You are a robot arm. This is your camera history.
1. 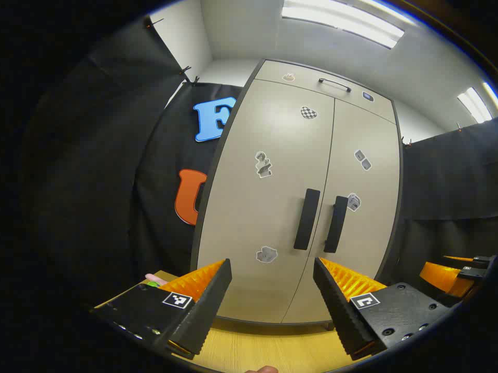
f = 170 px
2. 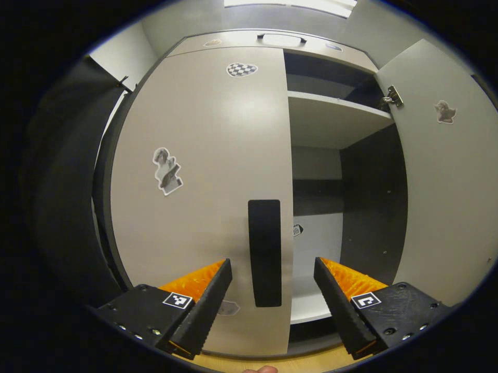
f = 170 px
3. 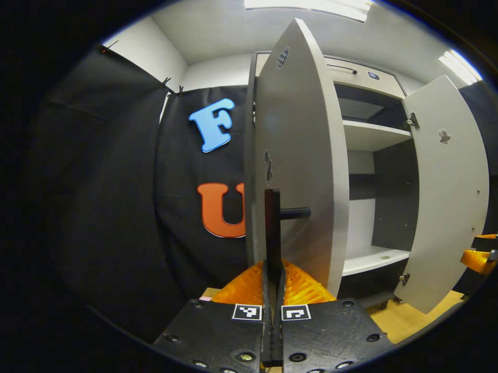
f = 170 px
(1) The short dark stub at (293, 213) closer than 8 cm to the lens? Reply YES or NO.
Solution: NO
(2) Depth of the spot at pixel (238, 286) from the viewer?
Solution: 9.3 cm
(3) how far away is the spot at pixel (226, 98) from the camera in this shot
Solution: 82.4 cm
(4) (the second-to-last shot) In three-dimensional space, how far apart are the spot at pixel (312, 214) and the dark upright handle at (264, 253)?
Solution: 35.4 cm
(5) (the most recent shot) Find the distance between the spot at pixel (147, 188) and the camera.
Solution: 63.6 cm
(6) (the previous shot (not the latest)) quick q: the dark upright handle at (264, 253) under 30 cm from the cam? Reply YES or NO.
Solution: YES
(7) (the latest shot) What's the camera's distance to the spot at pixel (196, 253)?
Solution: 70.7 cm
